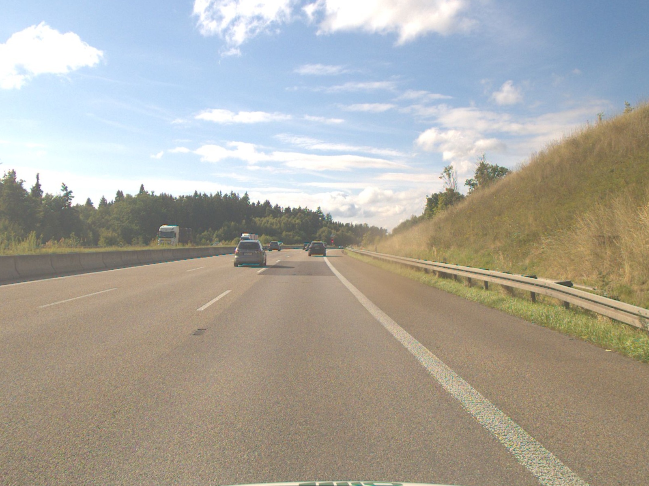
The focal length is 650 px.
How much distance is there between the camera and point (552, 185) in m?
35.4

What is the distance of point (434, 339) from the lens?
10.4 metres

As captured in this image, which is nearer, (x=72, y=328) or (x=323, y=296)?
(x=72, y=328)

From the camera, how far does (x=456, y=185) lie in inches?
2472

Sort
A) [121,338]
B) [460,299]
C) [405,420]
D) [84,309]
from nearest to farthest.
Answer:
1. [405,420]
2. [121,338]
3. [84,309]
4. [460,299]

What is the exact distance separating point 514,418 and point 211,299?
12.5 metres

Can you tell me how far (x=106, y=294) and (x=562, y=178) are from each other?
80.6 ft

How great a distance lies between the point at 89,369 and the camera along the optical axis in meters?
7.71

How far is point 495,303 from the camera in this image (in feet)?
53.1

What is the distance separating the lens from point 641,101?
114 ft

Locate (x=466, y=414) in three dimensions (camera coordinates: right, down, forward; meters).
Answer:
(1.32, 1.52, 6.11)

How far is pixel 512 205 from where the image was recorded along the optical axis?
127 feet

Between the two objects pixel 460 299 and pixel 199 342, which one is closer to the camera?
pixel 199 342

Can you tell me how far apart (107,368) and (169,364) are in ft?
2.39

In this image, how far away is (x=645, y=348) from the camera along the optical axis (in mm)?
8861

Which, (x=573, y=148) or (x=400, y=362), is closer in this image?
(x=400, y=362)

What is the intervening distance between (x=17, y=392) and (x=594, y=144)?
3491cm

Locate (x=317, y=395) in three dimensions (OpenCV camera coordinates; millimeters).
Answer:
(-69, 1465, 6625)

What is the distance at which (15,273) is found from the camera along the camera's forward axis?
79.3 ft

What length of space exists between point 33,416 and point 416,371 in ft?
14.0

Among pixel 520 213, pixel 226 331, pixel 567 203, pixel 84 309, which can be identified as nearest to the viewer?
pixel 226 331

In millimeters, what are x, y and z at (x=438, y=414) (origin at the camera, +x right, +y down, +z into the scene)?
(1018, 1462, 5853)

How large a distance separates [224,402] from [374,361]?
2.78 metres
